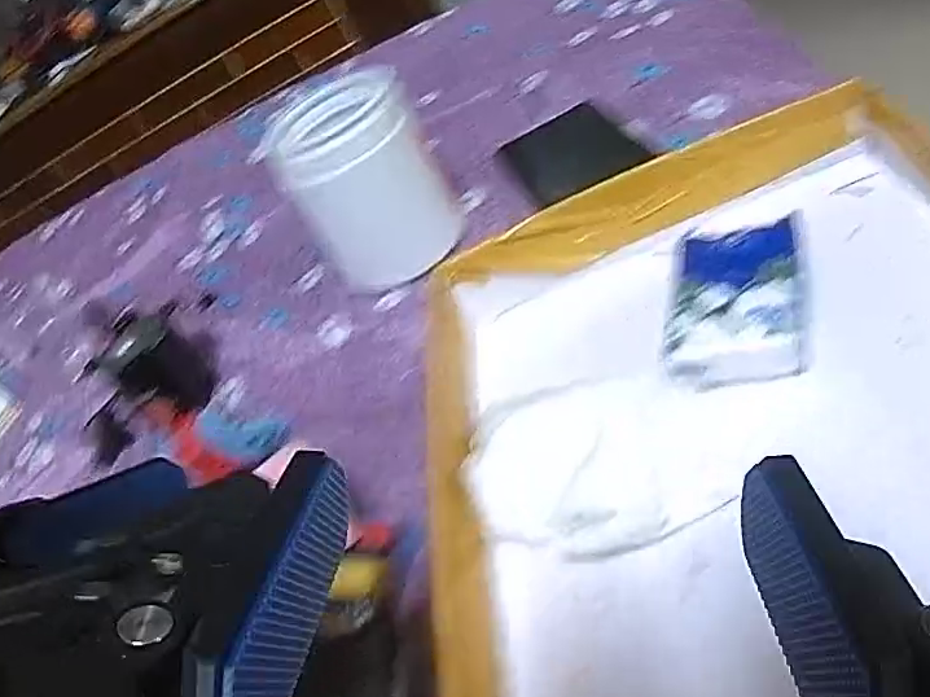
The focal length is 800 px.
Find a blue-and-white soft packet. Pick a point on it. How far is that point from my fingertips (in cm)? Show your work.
Where the fingertips would meet: at (538, 474), depth ≈ 12.9 cm
Blue-and-white soft packet: at (737, 308), depth ≈ 30.7 cm
Forward = object depth - fingertip depth = 30.7 - 12.9 = 17.8 cm
Right of the fingertips ≈ 8.0 cm
Down from the fingertips ≈ -1.5 cm
Straight-line distance = sqrt(forward^2 + right^2 + down^2) = sqrt(17.8^2 + 8.0^2 + (-1.5)^2) = 19.6 cm
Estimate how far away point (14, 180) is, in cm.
130.5
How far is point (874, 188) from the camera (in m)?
0.360
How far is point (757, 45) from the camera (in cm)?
52.9
